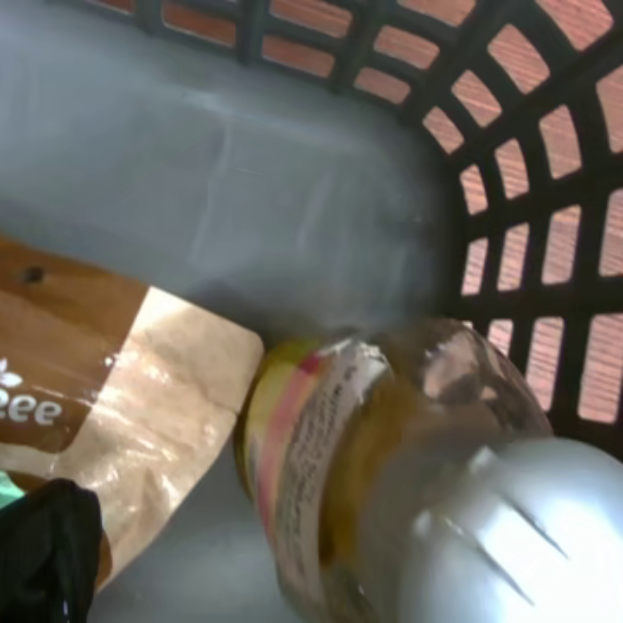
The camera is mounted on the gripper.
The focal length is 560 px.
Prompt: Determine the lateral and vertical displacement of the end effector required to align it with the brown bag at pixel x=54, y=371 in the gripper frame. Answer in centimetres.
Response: Left 8.1 centimetres / down 2.0 centimetres.

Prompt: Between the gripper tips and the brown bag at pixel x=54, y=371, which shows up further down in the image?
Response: The gripper tips.

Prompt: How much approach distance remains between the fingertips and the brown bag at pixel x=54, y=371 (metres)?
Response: Around 0.077 metres.

